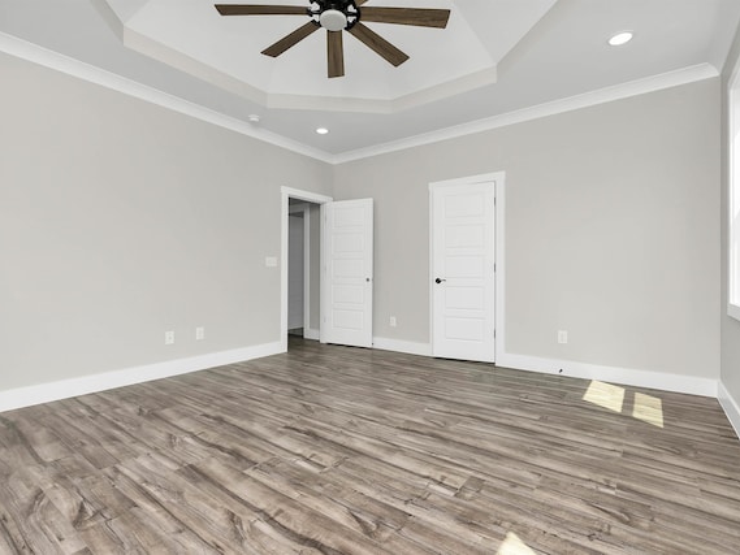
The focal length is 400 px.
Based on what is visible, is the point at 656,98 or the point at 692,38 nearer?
the point at 692,38

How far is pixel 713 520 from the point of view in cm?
173

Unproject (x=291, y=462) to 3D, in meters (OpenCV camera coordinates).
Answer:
(-0.43, 1.01, 2.15)

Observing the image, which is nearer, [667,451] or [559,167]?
[667,451]

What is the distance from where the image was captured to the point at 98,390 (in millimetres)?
3319

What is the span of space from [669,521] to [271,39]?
432cm

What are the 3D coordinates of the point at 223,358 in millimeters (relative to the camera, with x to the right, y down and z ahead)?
(-1644, 900, 4339)

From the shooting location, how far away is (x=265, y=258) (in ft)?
15.9

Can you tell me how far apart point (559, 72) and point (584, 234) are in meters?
1.51

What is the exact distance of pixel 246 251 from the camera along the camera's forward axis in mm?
4609

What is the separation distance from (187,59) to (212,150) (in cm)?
100

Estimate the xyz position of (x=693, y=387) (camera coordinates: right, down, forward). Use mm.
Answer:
(2731, 936, 3477)

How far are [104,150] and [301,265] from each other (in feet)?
13.0

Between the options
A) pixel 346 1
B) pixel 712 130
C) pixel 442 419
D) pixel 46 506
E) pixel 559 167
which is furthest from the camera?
pixel 559 167

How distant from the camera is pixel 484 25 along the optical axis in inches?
131

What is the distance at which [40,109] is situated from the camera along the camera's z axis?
9.92ft

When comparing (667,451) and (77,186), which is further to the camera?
(77,186)

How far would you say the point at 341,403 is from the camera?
10.3ft

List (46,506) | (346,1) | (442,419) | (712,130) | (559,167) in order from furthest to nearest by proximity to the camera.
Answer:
(559,167)
(712,130)
(442,419)
(346,1)
(46,506)

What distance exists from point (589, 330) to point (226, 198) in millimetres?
4027

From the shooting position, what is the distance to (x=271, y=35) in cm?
358

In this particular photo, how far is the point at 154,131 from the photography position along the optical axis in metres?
3.75

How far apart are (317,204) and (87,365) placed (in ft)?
12.3
